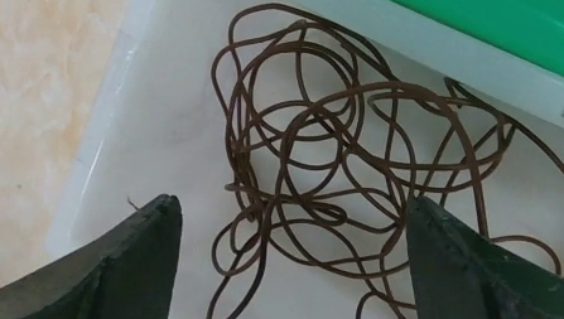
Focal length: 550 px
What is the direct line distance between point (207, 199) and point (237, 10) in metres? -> Roughly 0.075 m.
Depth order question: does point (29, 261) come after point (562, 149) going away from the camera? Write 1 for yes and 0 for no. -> 1
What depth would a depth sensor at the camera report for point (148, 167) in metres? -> The depth is 0.193 m.
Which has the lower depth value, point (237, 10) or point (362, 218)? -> Point (237, 10) is in front.
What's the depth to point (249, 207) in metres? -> 0.203 m, roughly.
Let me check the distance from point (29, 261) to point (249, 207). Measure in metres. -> I'd say 0.166 m.
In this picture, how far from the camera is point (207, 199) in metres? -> Approximately 0.218 m.
